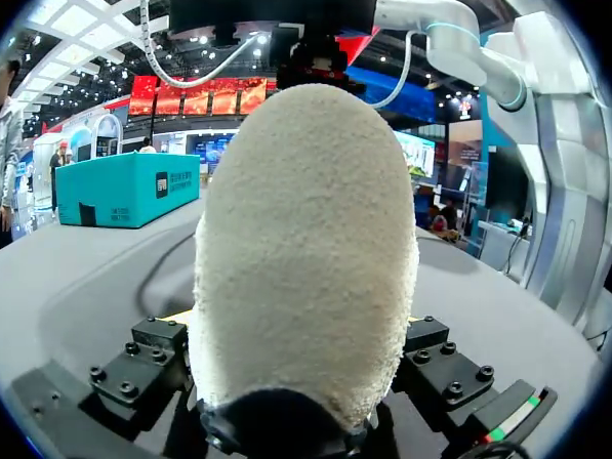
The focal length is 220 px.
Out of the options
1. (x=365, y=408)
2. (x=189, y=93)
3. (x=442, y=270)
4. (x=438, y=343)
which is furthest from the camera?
(x=189, y=93)

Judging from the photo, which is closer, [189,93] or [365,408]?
[365,408]

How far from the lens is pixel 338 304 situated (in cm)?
4.6

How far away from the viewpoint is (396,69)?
3.736m

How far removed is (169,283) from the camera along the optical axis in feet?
0.585

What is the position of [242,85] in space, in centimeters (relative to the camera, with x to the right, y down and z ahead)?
(-153.3, -355.1, 432.2)

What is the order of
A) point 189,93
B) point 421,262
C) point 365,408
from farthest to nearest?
point 189,93, point 421,262, point 365,408

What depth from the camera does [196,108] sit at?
422.8 centimetres

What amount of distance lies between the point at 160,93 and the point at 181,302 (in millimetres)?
6236

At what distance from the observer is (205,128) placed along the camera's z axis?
4.433 m

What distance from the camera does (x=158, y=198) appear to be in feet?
1.248

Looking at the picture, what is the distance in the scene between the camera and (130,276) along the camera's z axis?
0.172m

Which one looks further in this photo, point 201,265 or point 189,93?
point 189,93

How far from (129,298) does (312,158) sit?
19.9 centimetres

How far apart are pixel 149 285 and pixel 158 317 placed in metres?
0.055

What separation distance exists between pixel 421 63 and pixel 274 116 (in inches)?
212.25

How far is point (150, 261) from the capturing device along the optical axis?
0.211m

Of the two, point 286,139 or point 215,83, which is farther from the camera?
point 215,83

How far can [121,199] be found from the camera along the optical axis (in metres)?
0.288

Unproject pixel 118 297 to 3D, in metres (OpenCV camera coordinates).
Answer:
(-0.170, 0.062, 0.135)

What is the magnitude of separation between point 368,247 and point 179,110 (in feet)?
19.492

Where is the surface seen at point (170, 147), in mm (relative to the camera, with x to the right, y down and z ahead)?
(-3292, -2034, 4287)

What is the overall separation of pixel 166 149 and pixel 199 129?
3.151ft
